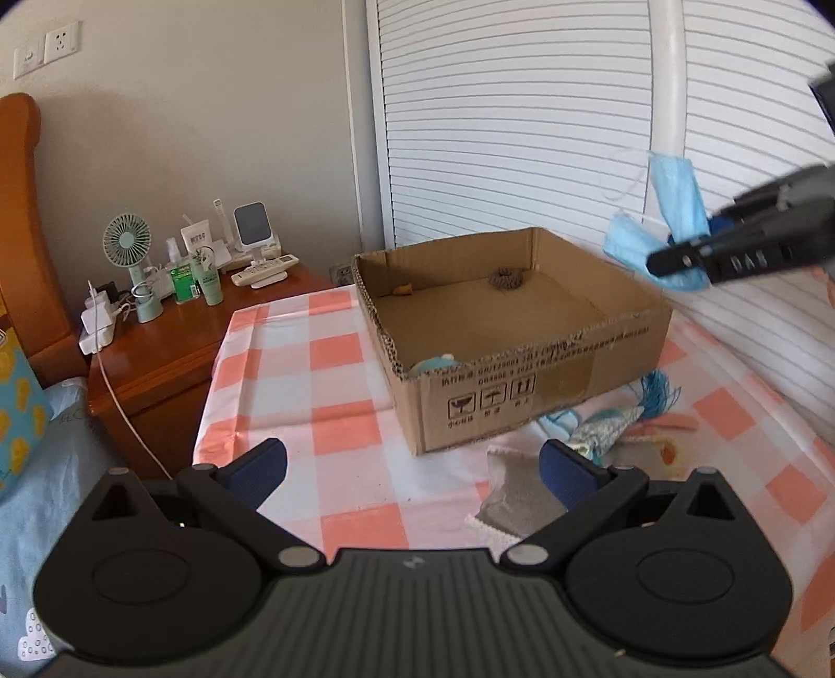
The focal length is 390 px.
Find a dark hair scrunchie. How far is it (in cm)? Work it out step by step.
Position in the image: (508, 278)
Opposite edges: (489, 277), (523, 280)
Apparent size = sqrt((523 - 489)**2 + (280 - 277)**2) = 34 px
Actual size ~ 4.4 cm
Distance from the camera = focal length * actual size / apparent size = 390 * 4.4 / 34 = 50.5 cm
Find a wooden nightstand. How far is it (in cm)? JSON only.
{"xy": [173, 339], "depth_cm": 56.6}
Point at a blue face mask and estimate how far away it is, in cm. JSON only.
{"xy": [674, 209], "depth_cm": 18.9}
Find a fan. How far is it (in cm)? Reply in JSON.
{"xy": [128, 248], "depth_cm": 56.7}
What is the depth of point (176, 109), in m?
0.63
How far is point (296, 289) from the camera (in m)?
0.68
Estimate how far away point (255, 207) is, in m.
0.67
